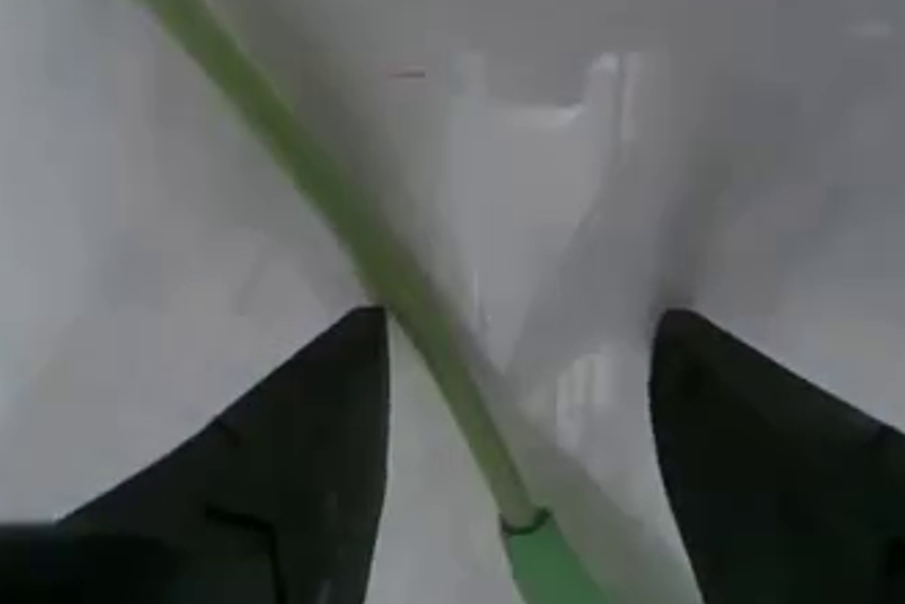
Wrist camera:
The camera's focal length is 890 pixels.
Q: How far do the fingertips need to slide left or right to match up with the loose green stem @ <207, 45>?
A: Roughly 1.3 inches to the left for the loose green stem @ <207, 45>.
